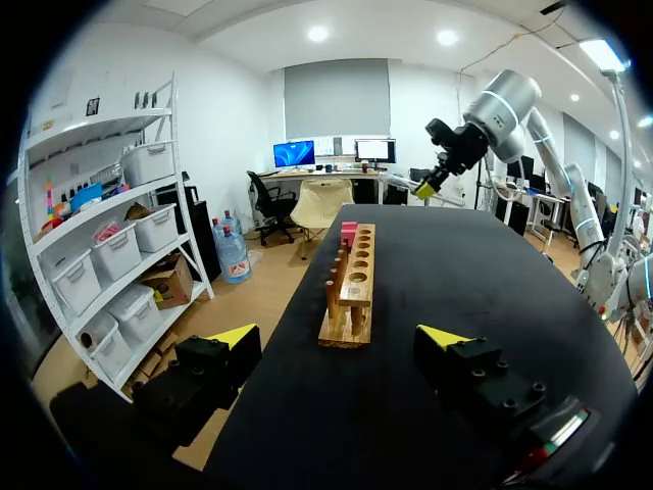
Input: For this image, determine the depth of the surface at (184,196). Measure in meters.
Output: approximately 1.168 meters
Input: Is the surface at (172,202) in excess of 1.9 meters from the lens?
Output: no
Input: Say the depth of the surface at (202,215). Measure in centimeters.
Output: approximately 155.4 centimeters
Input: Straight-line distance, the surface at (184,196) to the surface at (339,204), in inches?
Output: approximately 55.5 inches
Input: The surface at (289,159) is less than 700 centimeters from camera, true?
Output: yes
